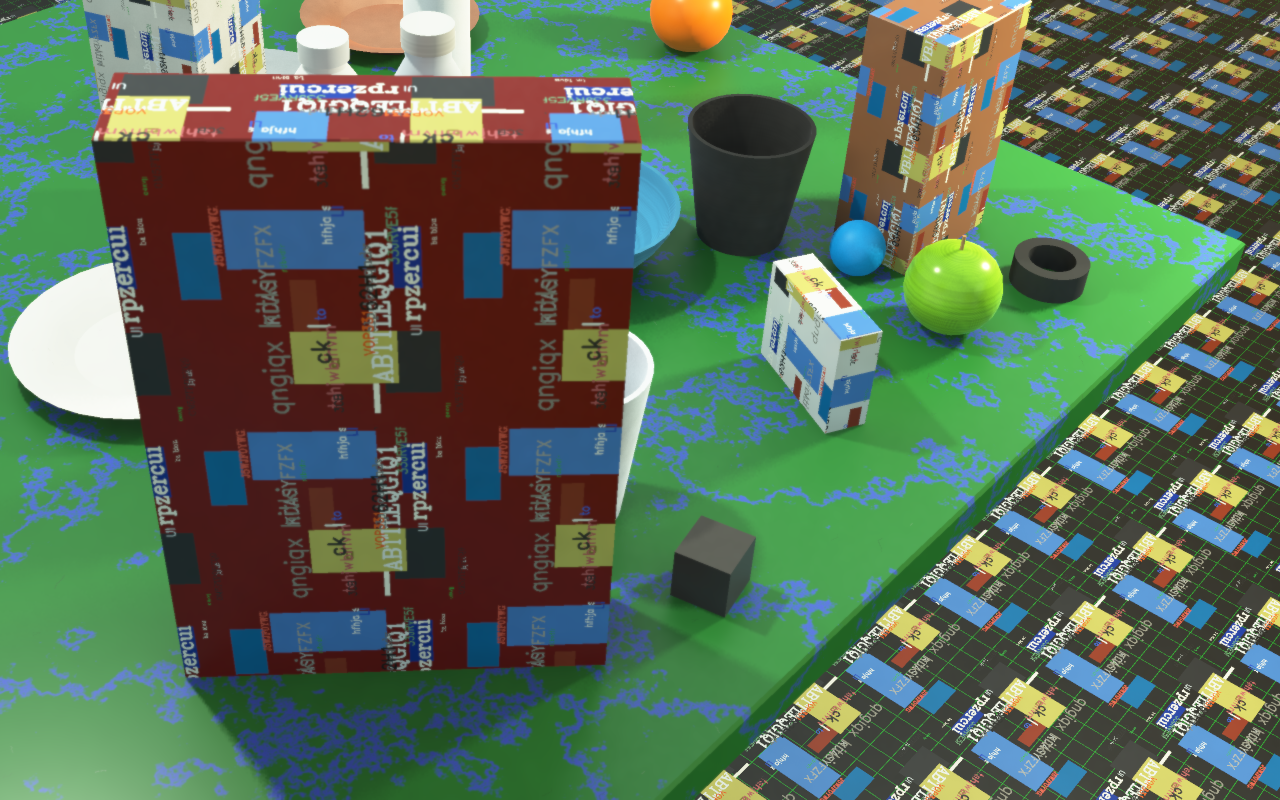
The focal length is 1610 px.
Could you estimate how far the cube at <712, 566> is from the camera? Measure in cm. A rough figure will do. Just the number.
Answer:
81
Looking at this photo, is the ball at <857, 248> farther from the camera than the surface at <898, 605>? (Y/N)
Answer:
N.
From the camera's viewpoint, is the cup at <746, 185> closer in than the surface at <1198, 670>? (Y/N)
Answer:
Y.
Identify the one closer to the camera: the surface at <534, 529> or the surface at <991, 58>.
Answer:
surface at <534, 529>
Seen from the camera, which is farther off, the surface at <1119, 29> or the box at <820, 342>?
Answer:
surface at <1119, 29>
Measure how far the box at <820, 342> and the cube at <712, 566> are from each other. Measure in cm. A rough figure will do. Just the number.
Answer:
18
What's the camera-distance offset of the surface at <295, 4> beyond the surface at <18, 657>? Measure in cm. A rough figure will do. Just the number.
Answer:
56
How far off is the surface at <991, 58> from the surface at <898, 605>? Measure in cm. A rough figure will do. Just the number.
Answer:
84
